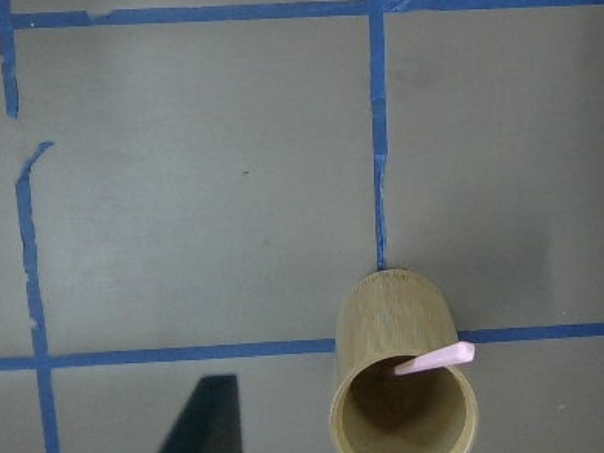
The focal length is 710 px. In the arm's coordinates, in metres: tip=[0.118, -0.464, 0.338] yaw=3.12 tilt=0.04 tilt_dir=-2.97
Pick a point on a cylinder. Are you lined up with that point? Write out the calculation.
Cylinder: pixel (403, 402)
Spot straight below the gripper: (399, 169)
Offset right in the picture ≈ -0.002 m
Offset up in the picture ≈ -0.144 m
Picture right, in the arm's axes = (cos(yaw), sin(yaw)) = (cos(3.12), sin(3.12)) = (-1.000, 0.022)
Picture up, in the arm's axes = (-sin(yaw), cos(yaw)) = (-0.022, -1.000)
Move = offset right · picture right + offset up · picture up = -0.002 · (-1.000, 0.022) + (-0.144) · (-0.022, -1.000) = (0.005, 0.144) m
New position = tip + move = (0.118, -0.464) + (0.005, 0.144) = (0.123, -0.320) m
Distance to move = √(0.005² + 0.144²) = 0.144 m
Lined up (within 0.02 m)? 0.144 ≥ 0.02, so no
